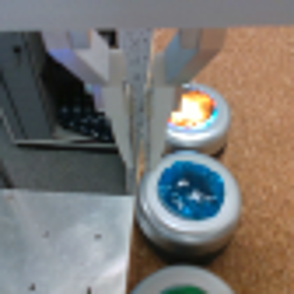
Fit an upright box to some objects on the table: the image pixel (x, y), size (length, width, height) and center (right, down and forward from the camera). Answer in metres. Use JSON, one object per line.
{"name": "round silver tin", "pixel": [162, 229], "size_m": [0.064, 0.062, 0.043], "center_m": [0.027, 0.042, 0.243]}
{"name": "round silver tin", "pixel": [208, 138], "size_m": [0.061, 0.042, 0.041], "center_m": [0.042, -0.013, 0.289]}

